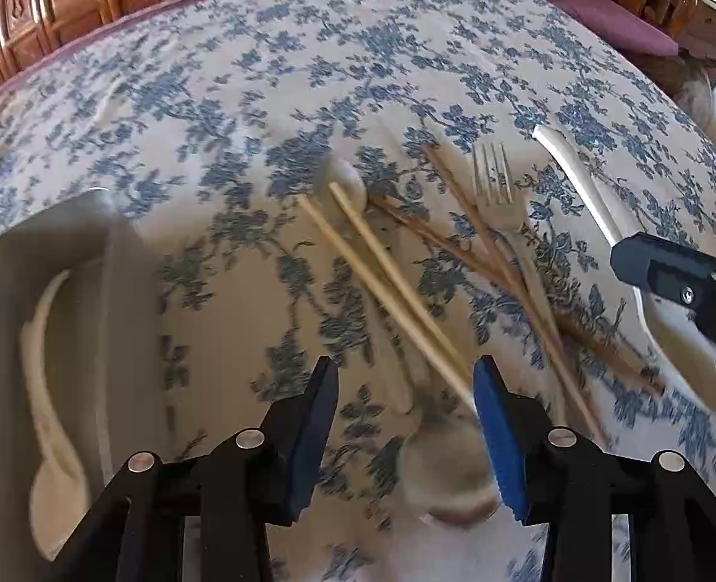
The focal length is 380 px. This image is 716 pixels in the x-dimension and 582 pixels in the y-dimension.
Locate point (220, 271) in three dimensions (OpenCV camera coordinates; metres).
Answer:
(-0.075, -0.010, 0.197)

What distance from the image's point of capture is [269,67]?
30.0cm

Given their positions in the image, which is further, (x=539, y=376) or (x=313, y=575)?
(x=539, y=376)

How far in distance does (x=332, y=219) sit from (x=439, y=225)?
60 mm

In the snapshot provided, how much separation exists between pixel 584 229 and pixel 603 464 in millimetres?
182

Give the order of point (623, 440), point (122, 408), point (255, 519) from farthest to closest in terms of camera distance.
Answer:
point (623, 440)
point (122, 408)
point (255, 519)

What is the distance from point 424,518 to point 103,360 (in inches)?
5.52

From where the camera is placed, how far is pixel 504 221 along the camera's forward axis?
20.2cm

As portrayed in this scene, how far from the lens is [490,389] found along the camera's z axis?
0.100 m

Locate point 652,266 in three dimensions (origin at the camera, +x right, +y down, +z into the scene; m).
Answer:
(0.110, -0.008, 0.112)

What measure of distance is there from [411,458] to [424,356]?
0.047 metres

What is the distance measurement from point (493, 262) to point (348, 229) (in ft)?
0.263

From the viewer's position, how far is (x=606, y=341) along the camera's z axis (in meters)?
0.168

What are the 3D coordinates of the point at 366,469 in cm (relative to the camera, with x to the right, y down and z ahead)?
(0.2, 7.5, 14.8)

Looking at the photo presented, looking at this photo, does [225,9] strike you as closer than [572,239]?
No

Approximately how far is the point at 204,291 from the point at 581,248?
214mm

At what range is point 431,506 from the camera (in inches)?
5.46

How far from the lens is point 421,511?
0.138 m

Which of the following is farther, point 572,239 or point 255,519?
point 572,239

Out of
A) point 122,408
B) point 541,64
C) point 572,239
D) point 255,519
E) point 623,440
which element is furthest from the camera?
point 541,64

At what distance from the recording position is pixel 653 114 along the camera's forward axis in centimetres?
27.2

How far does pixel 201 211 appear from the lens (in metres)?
0.218

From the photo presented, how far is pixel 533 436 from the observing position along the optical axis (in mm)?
78
